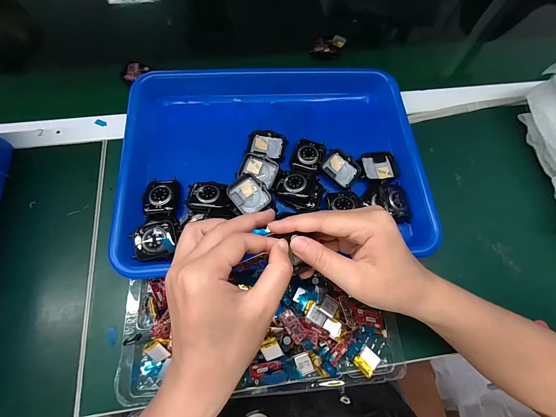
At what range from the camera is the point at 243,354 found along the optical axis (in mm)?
167

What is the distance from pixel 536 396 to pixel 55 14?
71.29 inches

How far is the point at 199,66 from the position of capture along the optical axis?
1.12m

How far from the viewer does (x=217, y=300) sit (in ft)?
0.53

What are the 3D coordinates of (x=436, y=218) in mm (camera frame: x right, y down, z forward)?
(165, 10, 278)

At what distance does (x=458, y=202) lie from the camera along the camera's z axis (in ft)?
1.07

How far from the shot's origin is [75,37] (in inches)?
49.59

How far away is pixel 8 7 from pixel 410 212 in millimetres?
1595

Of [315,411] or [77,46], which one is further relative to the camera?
[77,46]

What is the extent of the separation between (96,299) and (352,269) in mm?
258

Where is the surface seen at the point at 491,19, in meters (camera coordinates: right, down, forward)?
(0.582, -0.517, 0.732)

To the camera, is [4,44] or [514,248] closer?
[514,248]

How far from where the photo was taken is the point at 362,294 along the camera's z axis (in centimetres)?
19.2

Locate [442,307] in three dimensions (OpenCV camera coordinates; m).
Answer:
(0.125, 0.075, 0.203)

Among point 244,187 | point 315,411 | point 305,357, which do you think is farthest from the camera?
point 315,411

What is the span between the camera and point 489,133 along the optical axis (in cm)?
36.6

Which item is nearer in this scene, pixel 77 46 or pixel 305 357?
pixel 305 357

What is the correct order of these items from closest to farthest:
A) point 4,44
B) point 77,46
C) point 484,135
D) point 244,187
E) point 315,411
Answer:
point 244,187 → point 315,411 → point 484,135 → point 4,44 → point 77,46

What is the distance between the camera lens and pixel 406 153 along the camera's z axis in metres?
0.31

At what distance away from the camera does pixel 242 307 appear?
0.17 metres

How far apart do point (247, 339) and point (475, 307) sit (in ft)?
0.59

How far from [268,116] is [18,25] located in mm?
1397

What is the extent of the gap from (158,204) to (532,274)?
0.42 meters
